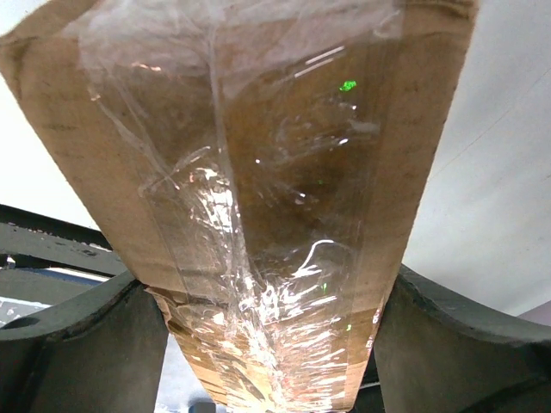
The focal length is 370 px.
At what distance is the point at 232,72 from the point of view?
0.060 m

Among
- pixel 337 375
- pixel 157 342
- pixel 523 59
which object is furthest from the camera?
pixel 523 59

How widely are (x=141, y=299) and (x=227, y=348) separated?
0.037 meters

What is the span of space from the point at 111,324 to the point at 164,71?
2.30 inches

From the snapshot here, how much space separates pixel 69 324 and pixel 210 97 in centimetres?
5.2

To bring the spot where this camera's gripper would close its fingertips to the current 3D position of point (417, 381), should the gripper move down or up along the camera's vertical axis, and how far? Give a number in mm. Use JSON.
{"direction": "down", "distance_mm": 25}

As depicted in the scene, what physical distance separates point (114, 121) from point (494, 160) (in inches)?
13.78

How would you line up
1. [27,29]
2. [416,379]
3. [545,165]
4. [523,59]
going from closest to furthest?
[27,29] → [416,379] → [523,59] → [545,165]

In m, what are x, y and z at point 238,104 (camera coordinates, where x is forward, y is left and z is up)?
(0.064, 0.006, 0.018)

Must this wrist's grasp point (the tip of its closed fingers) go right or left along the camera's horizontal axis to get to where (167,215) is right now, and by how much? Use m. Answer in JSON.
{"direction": "left", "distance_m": 0.022}

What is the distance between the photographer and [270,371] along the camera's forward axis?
0.448 ft

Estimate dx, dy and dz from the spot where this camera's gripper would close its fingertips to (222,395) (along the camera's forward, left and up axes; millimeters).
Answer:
(10, 21, -64)

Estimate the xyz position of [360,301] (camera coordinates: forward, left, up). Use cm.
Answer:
(10.6, -2.4, -2.7)

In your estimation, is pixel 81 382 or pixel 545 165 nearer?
pixel 81 382

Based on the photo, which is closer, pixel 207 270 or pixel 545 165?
pixel 207 270

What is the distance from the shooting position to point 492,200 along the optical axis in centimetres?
37.6

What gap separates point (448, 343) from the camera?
0.243 feet

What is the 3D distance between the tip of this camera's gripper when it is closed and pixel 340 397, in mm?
75

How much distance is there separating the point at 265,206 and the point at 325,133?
0.82 inches

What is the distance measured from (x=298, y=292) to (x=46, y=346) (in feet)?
0.194

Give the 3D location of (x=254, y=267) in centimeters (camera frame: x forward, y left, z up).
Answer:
(9.3, 0.5, -1.5)

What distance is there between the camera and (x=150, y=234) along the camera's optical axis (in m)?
0.088

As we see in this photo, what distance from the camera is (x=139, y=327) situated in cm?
10.3

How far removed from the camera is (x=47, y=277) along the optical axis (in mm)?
360

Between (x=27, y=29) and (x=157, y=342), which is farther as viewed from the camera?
(x=157, y=342)

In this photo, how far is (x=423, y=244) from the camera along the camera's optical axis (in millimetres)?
419

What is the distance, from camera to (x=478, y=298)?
551mm
